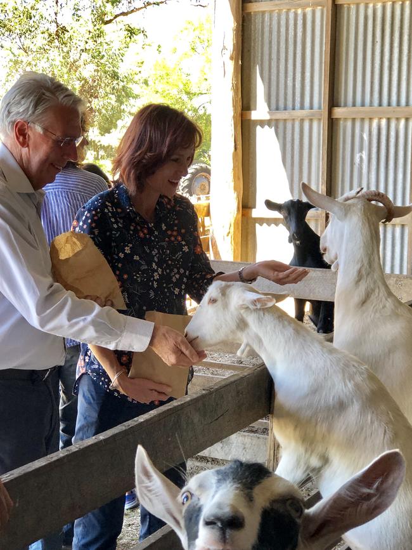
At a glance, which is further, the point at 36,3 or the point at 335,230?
the point at 36,3

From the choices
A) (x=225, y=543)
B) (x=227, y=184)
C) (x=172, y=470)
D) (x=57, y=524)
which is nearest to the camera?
(x=225, y=543)

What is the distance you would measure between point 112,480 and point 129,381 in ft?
2.29

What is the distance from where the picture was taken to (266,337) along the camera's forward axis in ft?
7.50

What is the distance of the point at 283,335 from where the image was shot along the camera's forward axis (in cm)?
226

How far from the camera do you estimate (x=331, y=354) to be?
7.16 feet

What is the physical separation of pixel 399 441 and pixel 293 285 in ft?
9.92

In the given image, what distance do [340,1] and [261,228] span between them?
3.11 m

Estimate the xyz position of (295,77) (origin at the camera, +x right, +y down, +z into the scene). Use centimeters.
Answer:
(121, -266, 909)

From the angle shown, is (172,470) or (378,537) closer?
(378,537)

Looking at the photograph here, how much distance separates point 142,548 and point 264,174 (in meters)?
8.00

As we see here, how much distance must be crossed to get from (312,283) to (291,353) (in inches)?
108

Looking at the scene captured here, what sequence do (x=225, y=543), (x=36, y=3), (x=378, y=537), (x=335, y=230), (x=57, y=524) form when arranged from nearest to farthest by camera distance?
(x=225, y=543) → (x=57, y=524) → (x=378, y=537) → (x=335, y=230) → (x=36, y=3)

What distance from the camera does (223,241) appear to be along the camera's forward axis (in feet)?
30.8

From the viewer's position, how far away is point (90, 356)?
100 inches

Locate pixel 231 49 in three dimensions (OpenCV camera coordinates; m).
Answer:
(0.34, -3.03, 9.08)

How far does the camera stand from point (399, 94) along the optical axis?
8.55 meters

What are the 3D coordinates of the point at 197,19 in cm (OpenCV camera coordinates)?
(-34, -1017, 2692)

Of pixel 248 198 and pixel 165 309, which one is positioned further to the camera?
pixel 248 198

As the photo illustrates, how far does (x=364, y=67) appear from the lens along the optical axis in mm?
8664

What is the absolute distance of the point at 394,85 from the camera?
28.1 ft

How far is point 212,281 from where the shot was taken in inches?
113

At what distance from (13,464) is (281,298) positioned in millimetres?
1727
